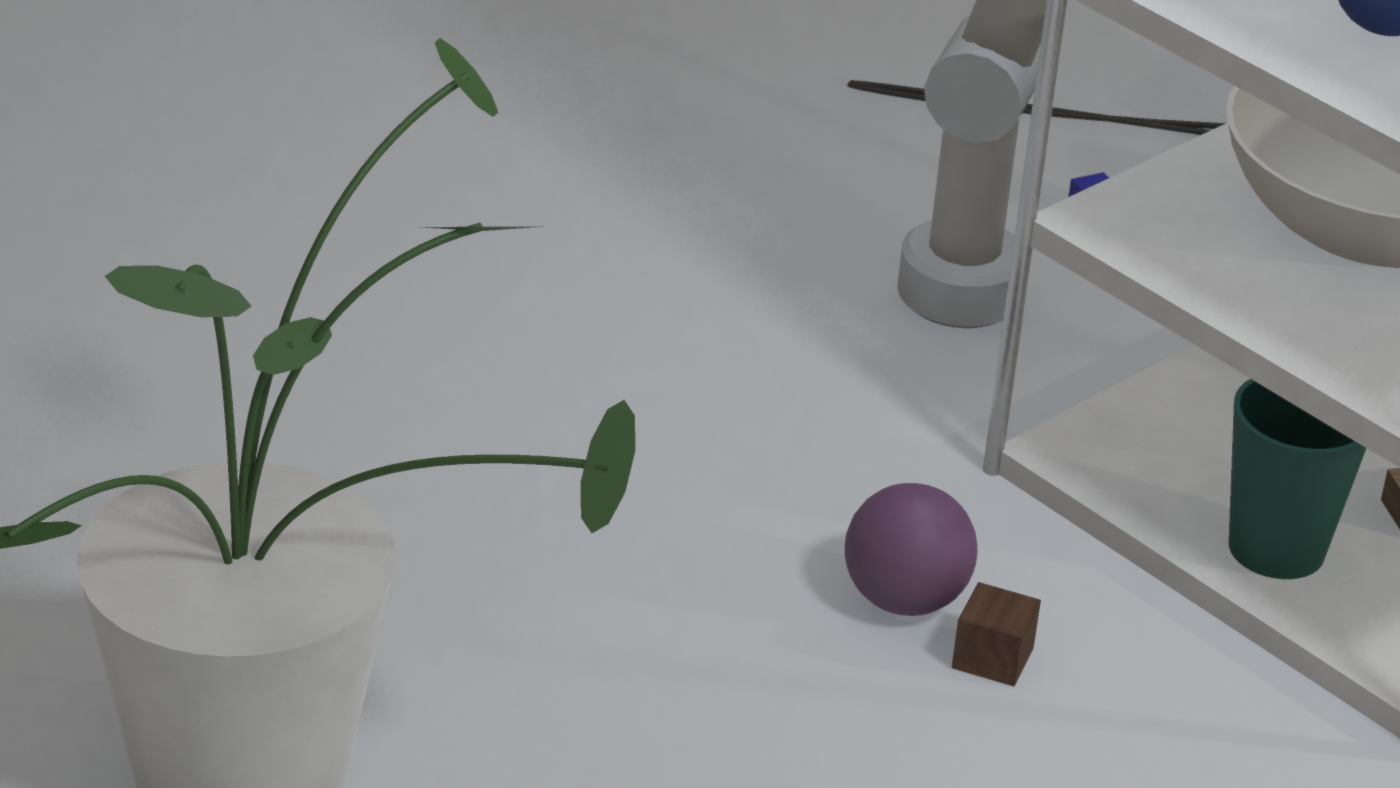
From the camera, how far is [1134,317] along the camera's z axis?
6.455ft

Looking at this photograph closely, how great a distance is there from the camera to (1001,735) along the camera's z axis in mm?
1661

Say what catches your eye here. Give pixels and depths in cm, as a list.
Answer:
- block (996,634): 167.7 cm

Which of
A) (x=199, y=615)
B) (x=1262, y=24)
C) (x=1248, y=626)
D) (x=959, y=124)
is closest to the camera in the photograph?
(x=199, y=615)

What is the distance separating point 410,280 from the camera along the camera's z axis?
195.2 centimetres

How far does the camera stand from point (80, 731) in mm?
1621

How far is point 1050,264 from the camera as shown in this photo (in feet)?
6.59

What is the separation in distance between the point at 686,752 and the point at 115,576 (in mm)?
293

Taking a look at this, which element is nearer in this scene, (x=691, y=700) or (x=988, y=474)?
(x=691, y=700)

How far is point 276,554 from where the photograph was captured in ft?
5.04

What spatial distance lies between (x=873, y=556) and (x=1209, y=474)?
0.23 meters

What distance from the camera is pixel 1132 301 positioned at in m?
1.71

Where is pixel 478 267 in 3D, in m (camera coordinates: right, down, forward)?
(-0.127, -0.072, 1.967)

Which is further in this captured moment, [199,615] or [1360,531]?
[1360,531]

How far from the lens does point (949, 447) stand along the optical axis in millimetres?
1852

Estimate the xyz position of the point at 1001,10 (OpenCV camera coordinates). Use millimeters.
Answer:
(162, -206, 1841)

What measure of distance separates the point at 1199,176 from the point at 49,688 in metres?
0.64

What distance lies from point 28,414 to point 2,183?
23.3cm
